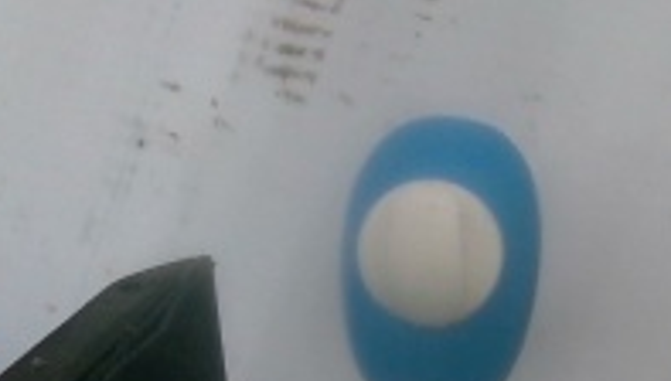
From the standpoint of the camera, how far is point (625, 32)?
1.098 ft

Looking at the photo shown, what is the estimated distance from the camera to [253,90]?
1.221 ft

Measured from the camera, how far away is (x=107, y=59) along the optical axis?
0.389 metres

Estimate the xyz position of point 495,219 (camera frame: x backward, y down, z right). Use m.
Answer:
(-0.164, 0.007, 0.036)

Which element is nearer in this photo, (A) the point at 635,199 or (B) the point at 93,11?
(A) the point at 635,199

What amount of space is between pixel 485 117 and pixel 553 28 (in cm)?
5.2

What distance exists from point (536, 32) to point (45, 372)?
310 mm

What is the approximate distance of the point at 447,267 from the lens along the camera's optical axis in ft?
0.518

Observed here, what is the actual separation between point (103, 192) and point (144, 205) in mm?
22

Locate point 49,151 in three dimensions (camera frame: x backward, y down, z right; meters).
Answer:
(-0.394, -0.018, -0.138)

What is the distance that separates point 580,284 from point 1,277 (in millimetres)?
287

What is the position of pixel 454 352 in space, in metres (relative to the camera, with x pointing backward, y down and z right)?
(-0.178, 0.040, 0.029)

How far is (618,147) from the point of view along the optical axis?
1.094 feet

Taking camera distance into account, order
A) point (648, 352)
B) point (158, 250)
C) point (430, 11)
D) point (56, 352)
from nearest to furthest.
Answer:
point (56, 352) → point (648, 352) → point (430, 11) → point (158, 250)

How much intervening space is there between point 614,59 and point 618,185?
5.9 centimetres

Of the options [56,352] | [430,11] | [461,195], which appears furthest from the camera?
[430,11]

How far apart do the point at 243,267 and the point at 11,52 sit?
157mm

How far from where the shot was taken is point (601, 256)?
33.3cm

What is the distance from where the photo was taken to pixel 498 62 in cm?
34.7

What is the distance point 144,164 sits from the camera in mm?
383

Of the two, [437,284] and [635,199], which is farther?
[635,199]

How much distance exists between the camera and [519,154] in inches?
13.51

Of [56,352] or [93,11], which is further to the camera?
[93,11]
